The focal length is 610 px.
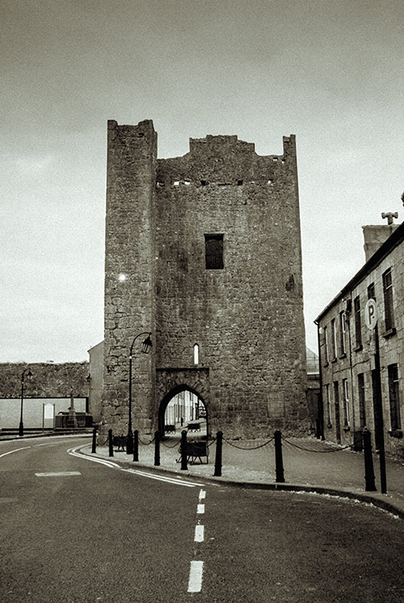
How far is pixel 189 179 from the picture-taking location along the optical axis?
32.0 metres

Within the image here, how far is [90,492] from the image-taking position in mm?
10555

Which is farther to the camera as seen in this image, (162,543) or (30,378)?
(30,378)

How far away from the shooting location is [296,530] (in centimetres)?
702

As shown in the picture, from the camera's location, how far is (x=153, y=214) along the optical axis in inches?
1193

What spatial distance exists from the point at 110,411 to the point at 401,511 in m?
21.1

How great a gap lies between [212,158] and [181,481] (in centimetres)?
2269

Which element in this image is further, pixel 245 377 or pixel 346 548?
pixel 245 377

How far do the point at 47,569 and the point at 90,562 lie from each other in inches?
16.8

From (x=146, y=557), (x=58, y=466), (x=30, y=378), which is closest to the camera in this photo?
(x=146, y=557)

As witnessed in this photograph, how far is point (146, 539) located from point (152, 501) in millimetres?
2922

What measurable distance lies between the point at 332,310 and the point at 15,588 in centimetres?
2193

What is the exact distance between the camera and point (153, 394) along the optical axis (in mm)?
29078

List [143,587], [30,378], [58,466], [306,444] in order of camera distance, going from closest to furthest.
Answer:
1. [143,587]
2. [58,466]
3. [306,444]
4. [30,378]

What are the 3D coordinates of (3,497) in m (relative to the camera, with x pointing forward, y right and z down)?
(10.00, -3.24, 3.21)

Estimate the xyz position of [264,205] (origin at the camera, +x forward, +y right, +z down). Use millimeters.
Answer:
(31828, 3278, -5007)

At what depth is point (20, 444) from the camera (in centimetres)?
3003

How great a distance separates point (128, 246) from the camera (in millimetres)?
29078

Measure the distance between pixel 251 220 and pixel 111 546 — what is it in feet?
87.2

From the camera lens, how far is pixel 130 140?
30.2 metres

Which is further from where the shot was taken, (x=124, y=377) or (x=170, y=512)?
(x=124, y=377)

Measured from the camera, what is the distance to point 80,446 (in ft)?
87.6

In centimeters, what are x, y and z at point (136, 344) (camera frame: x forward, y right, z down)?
(2798, -300, 195)
